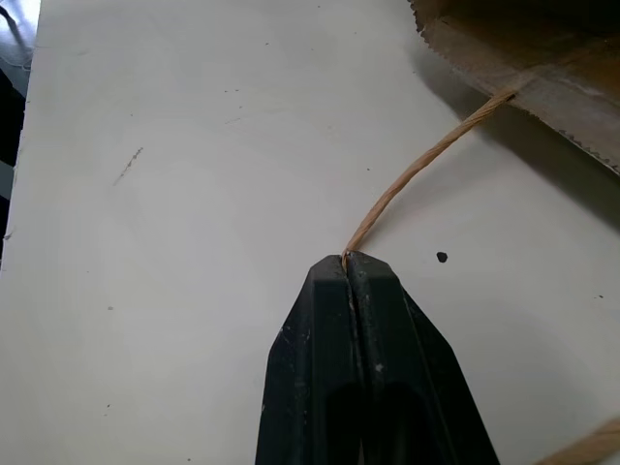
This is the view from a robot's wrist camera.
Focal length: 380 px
d(the surface at x=586, y=379, the surface at x=402, y=226) = 2 inches.
the surface at x=402, y=226 camera range = 4 inches.
the surface at x=161, y=43 z-depth = 7 inches.
depth of the surface at x=453, y=25 = 5 inches.
the surface at x=111, y=195 z-depth = 5 inches.
